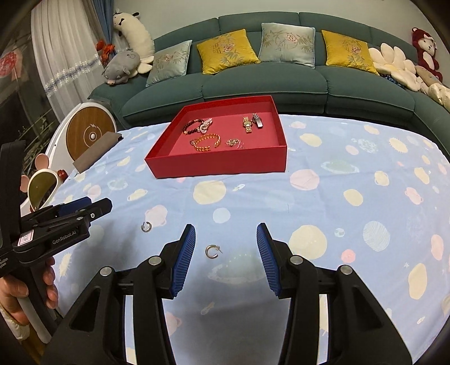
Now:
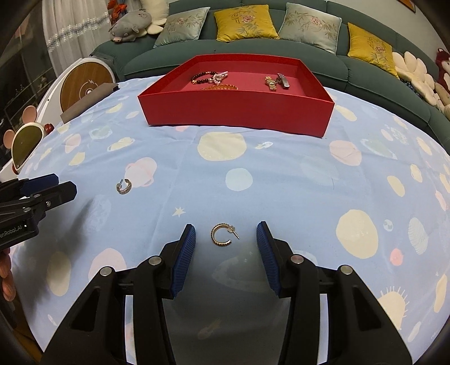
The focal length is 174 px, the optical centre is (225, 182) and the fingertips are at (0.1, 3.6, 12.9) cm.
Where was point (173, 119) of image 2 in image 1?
[174, 173]
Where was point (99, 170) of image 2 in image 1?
[125, 215]
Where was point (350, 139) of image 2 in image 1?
[310, 166]
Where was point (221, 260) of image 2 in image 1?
[212, 266]
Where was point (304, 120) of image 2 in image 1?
[268, 162]
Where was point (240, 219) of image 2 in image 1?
[222, 241]
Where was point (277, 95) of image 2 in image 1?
[245, 150]
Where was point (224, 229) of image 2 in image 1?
[213, 248]
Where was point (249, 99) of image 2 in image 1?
[224, 156]
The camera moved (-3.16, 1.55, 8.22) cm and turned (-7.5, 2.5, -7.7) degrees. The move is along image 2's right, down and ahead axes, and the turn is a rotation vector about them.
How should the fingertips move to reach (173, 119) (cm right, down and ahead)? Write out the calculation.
Match in image 1: (174, 173)
Lens distortion: too large to triangulate
Depth ≈ 21.0 cm
Right of the camera ≈ -6.8 cm
Down from the camera ≈ -8.2 cm
Offset = (right, down, depth) - fingertips = (-6.8, -8.2, 21.0) - (0.1, 3.6, 12.9) = (-6.9, -11.8, 8.1) cm
Between the fingers? no
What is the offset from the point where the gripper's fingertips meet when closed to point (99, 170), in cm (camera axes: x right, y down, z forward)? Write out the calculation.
Match in image 1: (125, 215)
Lens distortion: too large to triangulate
Depth ≈ 18.0 cm
Right of the camera ≈ -16.1 cm
Down from the camera ≈ -1.5 cm
Offset = (right, down, depth) - fingertips = (-16.1, -1.5, 18.0) - (0.1, 3.6, 12.9) = (-16.2, -5.1, 5.1) cm
Between the fingers? no
